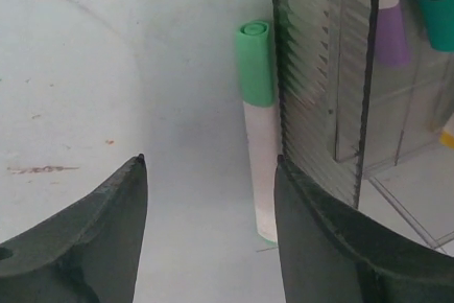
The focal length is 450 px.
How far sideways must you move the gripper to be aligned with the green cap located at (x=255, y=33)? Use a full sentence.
The left-right offset of the green cap located at (x=255, y=33) with respect to the end effector is 1.6 centimeters right.
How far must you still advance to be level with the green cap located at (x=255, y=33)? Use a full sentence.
In the pointing direction, the distance still to close between the jaws and the green cap located at (x=255, y=33) is 4.0 centimeters.
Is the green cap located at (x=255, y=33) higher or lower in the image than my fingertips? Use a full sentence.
In the image, the green cap located at (x=255, y=33) appears higher than the fingertips.
